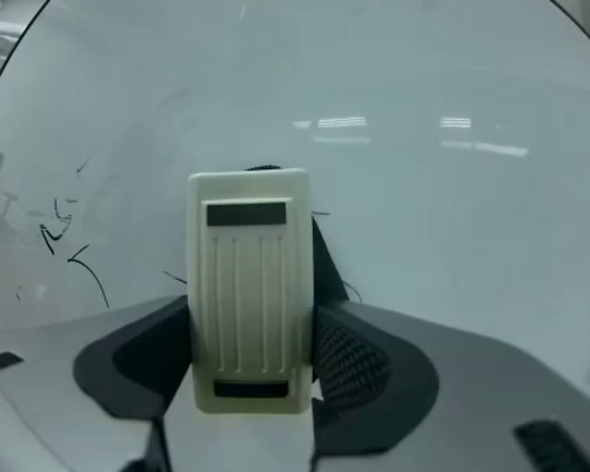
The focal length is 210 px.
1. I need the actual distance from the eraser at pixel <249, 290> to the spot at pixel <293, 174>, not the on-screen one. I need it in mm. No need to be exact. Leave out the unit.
54
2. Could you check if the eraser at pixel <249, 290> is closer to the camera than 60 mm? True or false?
False
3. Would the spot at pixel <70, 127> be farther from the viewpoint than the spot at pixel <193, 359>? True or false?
True
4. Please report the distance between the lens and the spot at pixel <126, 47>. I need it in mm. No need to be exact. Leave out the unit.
107
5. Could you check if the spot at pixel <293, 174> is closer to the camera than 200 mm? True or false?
True
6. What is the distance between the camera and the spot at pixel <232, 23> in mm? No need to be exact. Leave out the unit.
112
